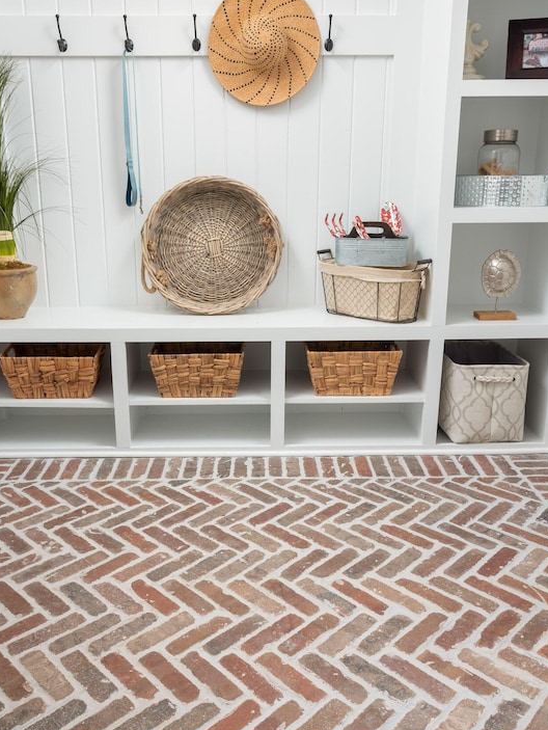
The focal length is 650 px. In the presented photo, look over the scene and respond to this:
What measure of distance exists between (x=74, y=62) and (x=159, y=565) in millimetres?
2166

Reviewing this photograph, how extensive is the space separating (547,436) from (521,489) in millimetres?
426

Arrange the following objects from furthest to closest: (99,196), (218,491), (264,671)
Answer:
(99,196)
(218,491)
(264,671)

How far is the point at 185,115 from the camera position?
290 cm

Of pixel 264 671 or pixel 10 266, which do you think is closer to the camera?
pixel 264 671

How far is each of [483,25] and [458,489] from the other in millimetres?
1994

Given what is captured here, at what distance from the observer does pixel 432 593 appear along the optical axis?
193 cm

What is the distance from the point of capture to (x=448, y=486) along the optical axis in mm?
2582

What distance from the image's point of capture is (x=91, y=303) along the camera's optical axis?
309 centimetres

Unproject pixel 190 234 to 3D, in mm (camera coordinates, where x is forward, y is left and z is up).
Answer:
(2927, 379, 593)

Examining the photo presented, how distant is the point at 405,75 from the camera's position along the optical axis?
9.43ft

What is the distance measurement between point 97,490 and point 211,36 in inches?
77.3

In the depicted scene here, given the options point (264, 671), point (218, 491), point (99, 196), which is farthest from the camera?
point (99, 196)

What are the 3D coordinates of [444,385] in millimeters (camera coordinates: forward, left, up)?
(2878, -752, -91)

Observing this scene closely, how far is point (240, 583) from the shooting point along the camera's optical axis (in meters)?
1.97

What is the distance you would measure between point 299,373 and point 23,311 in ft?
4.27

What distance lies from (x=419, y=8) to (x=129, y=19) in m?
1.26

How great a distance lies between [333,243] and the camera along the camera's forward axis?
10.1 ft

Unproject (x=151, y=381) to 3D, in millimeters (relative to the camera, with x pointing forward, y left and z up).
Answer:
(3045, 578, -78)

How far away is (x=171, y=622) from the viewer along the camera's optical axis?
1802 mm

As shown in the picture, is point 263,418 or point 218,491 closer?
point 218,491

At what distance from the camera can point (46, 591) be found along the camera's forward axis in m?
1.92

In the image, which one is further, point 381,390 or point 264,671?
point 381,390
